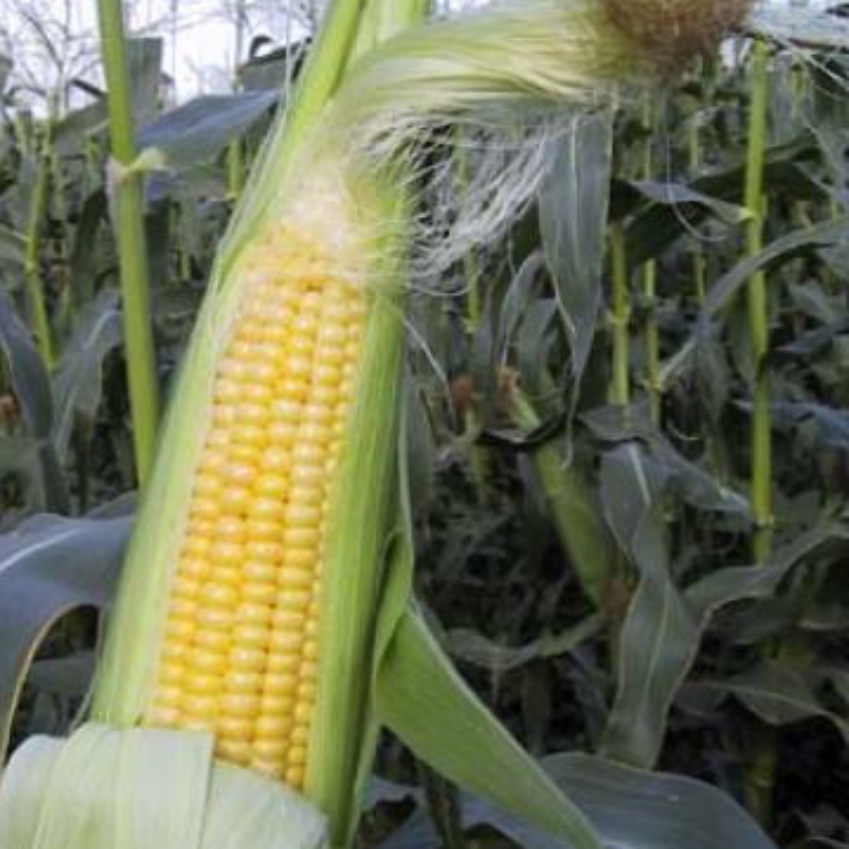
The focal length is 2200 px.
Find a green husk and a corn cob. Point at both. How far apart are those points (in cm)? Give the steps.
Green husk: pixel (256, 211), depth ≈ 60.0 cm
Corn cob: pixel (263, 512), depth ≈ 58.0 cm
Gap across the image ≈ 8.1 cm
Depth gap = 60.0 - 58.0 = 2.0 cm
Distance = √(gap across the image² + depth gap²) = √(8.1² + 2.0²) = 8.3 cm
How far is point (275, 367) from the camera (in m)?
0.585
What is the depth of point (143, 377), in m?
0.705
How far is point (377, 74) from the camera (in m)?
0.573
